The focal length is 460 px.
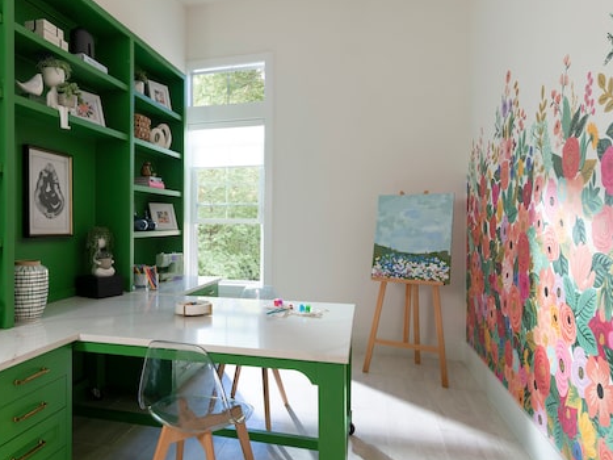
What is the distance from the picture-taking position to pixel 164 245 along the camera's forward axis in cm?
398

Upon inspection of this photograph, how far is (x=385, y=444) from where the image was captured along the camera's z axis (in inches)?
102

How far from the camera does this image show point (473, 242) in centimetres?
390

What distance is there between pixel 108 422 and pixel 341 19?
152 inches

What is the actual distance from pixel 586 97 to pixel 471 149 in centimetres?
204

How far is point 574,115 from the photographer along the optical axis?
2173 millimetres

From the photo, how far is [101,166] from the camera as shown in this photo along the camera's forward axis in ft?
9.80

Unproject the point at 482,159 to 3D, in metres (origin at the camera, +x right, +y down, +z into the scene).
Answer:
(1.27, -0.52, 3.70)

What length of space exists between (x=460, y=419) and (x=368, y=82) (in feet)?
9.41

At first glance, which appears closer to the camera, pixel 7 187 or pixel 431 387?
pixel 7 187

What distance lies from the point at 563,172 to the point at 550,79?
518 millimetres

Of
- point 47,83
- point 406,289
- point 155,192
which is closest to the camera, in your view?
point 47,83

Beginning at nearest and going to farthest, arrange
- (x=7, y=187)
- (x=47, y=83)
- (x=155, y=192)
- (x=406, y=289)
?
(x=7, y=187) < (x=47, y=83) < (x=155, y=192) < (x=406, y=289)

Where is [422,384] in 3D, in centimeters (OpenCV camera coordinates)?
(84, 117, 361)

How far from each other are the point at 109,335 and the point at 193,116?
10.2 ft

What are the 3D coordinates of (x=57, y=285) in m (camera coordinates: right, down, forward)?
(-1.52, 0.34, 2.58)

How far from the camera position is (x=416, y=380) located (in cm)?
369

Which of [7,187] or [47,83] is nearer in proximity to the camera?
[7,187]

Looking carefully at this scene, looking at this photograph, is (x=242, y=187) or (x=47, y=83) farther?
(x=242, y=187)

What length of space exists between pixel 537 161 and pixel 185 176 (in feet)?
9.11

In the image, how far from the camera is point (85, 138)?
2869 mm

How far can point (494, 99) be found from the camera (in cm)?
348

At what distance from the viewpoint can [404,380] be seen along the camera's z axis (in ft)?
12.1
